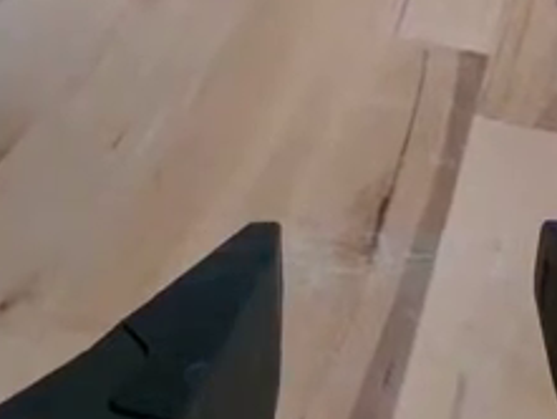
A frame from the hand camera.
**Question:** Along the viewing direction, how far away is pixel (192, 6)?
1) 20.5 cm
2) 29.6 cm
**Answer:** 2

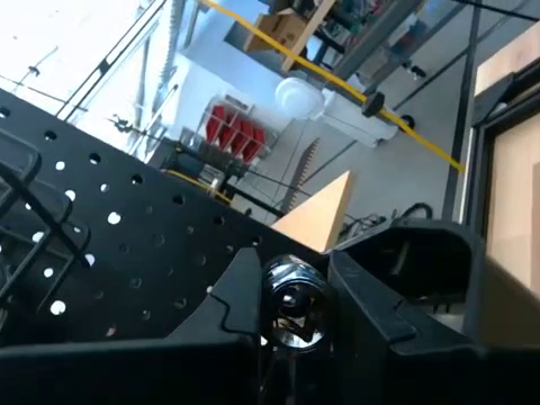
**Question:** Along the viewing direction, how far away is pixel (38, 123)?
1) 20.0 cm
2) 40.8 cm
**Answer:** 1

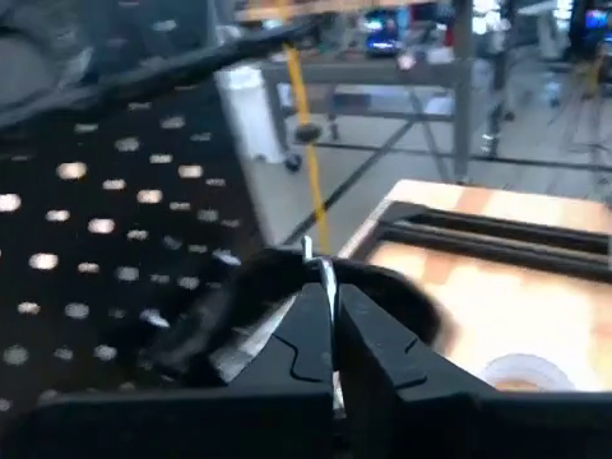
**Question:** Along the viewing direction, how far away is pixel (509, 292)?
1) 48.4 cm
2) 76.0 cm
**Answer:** 1

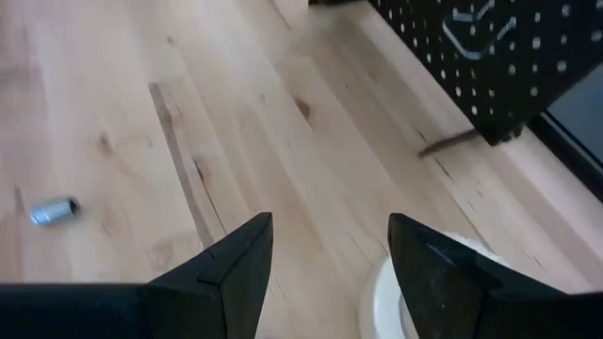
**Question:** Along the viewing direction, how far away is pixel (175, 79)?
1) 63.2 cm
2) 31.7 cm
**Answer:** 2

